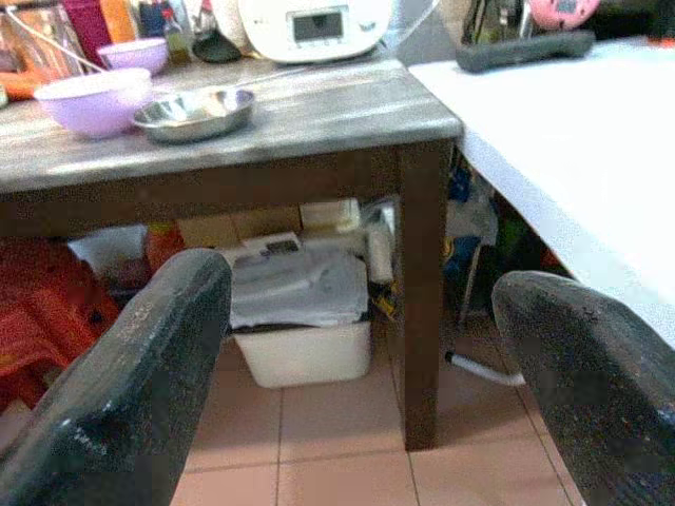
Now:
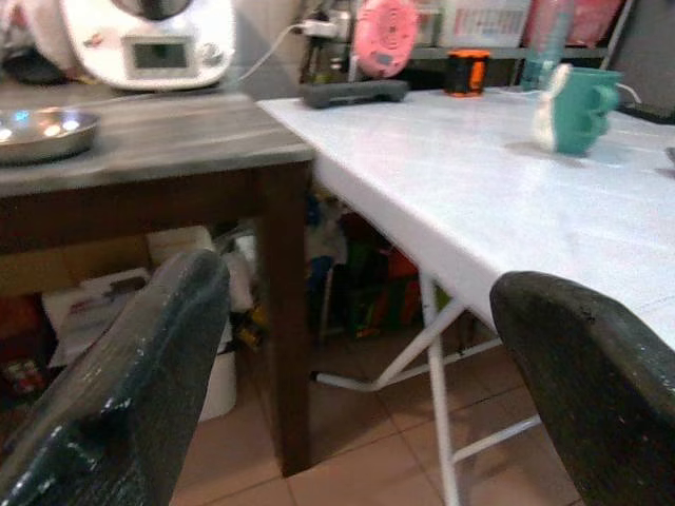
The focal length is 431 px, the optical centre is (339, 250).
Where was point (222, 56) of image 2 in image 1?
[377, 21]
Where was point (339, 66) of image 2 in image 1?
[508, 21]
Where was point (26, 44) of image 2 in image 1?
[212, 27]
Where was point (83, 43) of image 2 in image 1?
[253, 21]
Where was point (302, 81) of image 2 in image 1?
[464, 41]
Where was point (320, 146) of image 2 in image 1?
[469, 119]
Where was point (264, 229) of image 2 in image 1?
[401, 204]
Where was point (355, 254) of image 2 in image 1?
[507, 234]
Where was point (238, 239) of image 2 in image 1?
[384, 210]
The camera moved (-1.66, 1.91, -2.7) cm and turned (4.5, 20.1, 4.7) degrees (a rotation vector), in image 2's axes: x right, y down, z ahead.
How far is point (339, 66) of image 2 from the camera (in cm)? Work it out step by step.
In image 1: (508, 21)
Lens distortion: small
Corrected for the turn = (508, 21) rotated by (-4.5, -20.1, -4.7) degrees = (330, 69)
Disparity in x = 330 - 339 = -9 px, too small to triangulate
Estimated depth ≈ 88.5 cm
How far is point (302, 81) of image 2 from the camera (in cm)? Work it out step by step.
In image 1: (464, 41)
Lens distortion: small
Corrected for the turn = (464, 41) rotated by (-4.5, -20.1, -4.7) degrees = (293, 84)
Disparity in x = 293 - 302 = -9 px, too small to triangulate
Estimated depth ≈ 111.0 cm
